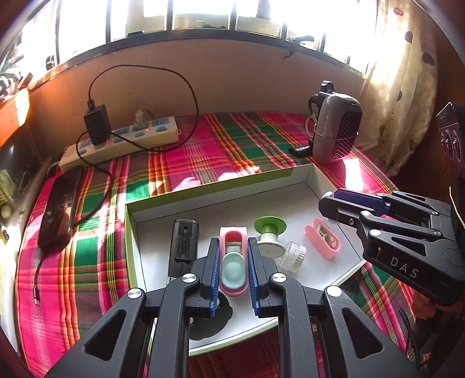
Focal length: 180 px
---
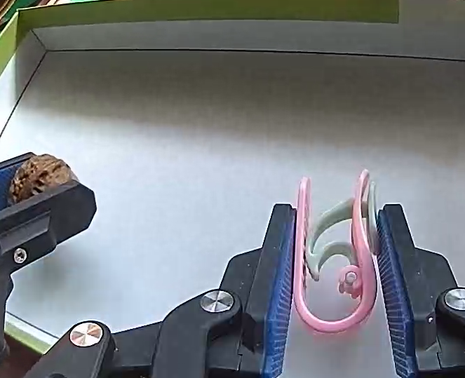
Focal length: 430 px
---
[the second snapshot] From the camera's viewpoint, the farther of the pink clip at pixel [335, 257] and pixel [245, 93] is pixel [245, 93].
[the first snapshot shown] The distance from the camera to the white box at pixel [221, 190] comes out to 19.9 centimeters.
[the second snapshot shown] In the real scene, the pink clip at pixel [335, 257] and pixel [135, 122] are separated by 11.1 centimeters, point to point.
